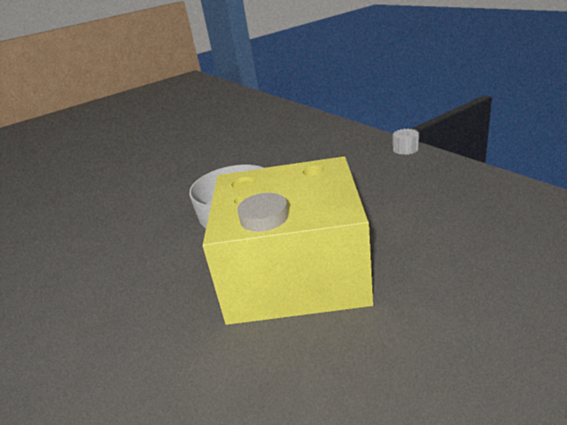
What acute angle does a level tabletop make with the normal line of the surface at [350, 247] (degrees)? 0°.
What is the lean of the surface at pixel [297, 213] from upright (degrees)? 90°.
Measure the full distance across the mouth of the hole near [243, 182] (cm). 2 cm.
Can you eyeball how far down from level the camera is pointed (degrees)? 31°.
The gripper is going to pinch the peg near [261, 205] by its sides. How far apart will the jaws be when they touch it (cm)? 3 cm.
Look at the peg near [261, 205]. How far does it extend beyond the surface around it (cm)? 1 cm.
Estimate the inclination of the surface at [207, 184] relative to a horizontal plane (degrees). 87°.
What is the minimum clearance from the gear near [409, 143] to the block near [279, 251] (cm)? 16 cm.
